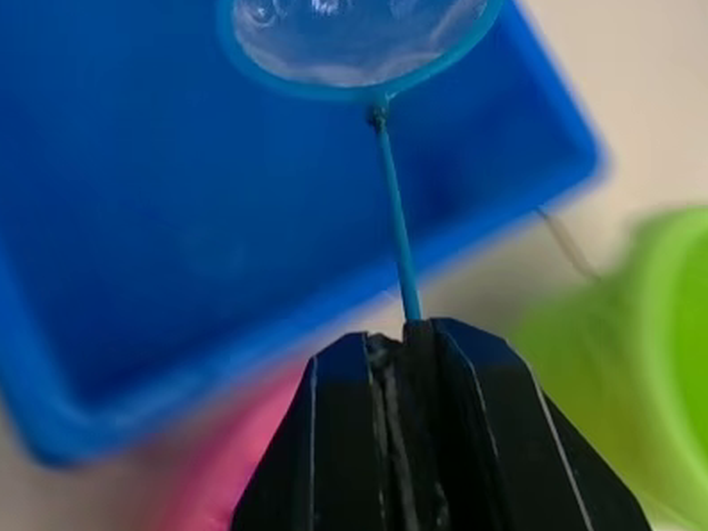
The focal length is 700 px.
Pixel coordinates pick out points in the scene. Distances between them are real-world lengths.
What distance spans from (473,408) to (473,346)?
0.036 ft

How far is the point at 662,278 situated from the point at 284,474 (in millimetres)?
168

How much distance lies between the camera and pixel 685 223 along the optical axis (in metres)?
0.214

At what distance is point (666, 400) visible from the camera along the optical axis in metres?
0.183

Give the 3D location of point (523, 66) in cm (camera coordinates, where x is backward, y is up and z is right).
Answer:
(-23.5, 6.6, 5.6)

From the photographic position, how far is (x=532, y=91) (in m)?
0.234

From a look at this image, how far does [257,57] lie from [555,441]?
5.82 inches

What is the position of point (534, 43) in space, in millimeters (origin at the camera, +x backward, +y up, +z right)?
(-237, 74, 60)

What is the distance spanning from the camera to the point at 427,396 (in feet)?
0.253

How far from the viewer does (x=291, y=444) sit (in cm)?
6.6

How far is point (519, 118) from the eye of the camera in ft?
0.787

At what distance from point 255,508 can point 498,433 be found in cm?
2.3

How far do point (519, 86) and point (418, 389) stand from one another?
7.16 inches

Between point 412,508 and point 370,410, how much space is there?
0.033 feet

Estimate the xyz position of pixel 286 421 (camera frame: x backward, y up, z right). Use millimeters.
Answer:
(-70, -16, -7)

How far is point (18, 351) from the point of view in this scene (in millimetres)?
155

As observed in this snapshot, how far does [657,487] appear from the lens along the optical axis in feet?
0.609

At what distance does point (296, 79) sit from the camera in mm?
186
